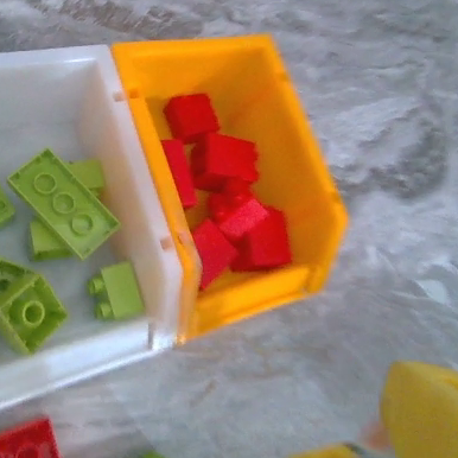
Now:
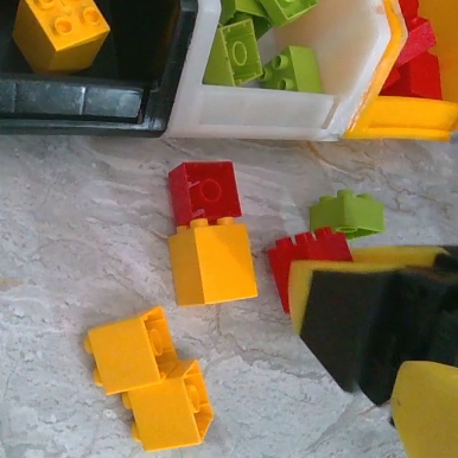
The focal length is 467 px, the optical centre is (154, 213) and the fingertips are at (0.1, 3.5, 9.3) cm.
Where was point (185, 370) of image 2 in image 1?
out of view
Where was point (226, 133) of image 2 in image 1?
[33, 396]
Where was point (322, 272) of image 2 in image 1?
out of view
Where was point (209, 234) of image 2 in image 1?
out of view
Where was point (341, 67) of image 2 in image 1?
[151, 288]
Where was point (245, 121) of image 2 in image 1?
[51, 379]
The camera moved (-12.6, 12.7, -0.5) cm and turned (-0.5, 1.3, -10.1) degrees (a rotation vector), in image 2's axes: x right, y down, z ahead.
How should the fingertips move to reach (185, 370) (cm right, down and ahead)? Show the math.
Match in image 1: out of view, so can't triangulate
Estimated depth ≈ 22.2 cm
Right of the camera = (x − centre x) × depth ÷ focal length = (185 − 154) × 22.2 ÷ 467 = 1.5 cm
Down from the camera = (y − centre y) × depth ÷ focal length = (370 − 213) × 22.2 ÷ 467 = 7.5 cm
From the fingertips = (right, down, depth) − fingertips = (1.5, 7.5, 22.2) − (0.1, 3.5, 9.3) = (1.4, 4.0, 12.9) cm
If I closed now, would that point be between the fingertips? no
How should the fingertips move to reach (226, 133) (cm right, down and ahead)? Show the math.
Match in image 1: (33, 396)
Lens distortion: small
Without the rotation = (33, 396) rotated by (0.5, -1.3, 10.1) degrees = (-8, 368)
Parallax in y = 368 − 133 = 235 px
Pixels from centre = 368 − 213 = 155 px
Depth = (focal length × move down − pixels from centre × move ahead) ÷ parallax = (467 × 12.7 − 155 × (-0.5)) ÷ 235 = (5930.9 − (-77.5)) ÷ 235 = 6008.4 ÷ 235 = 25.6 cm
Right of the camera = (x − centre x) × depth ÷ focal length = (226 − 154) × 25.6 ÷ 467 = 3.9 cm
Down from the camera = (y − centre y) × depth ÷ focal length = (133 − 213) × 25.6 ÷ 467 = -4.4 cm
From the fingertips = (right, down, depth) − fingertips = (3.9, -4.4, 25.6) − (0.1, 3.5, 9.3) = (3.8, -7.9, 16.3) cm
If I closed now, would that point be between the fingertips? no
